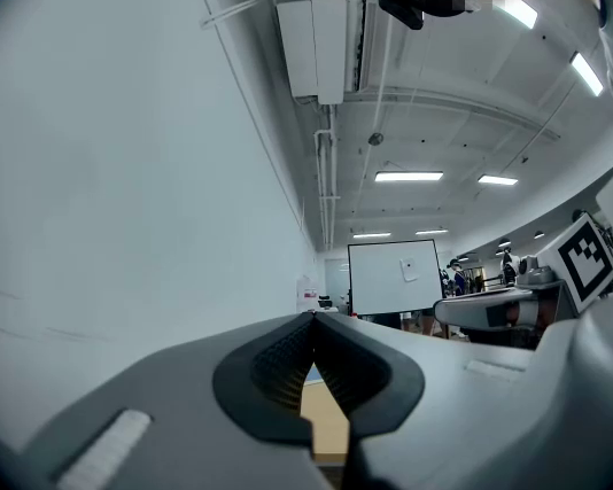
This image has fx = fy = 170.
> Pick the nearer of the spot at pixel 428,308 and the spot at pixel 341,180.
the spot at pixel 428,308
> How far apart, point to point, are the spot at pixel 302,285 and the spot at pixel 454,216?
5.95 m
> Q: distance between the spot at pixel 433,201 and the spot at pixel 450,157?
1.90 m
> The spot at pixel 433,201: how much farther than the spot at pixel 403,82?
3.04 m
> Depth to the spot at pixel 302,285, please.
2.25 m
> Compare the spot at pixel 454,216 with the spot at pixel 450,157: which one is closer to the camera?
the spot at pixel 450,157
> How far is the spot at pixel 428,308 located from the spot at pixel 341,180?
3.01 m
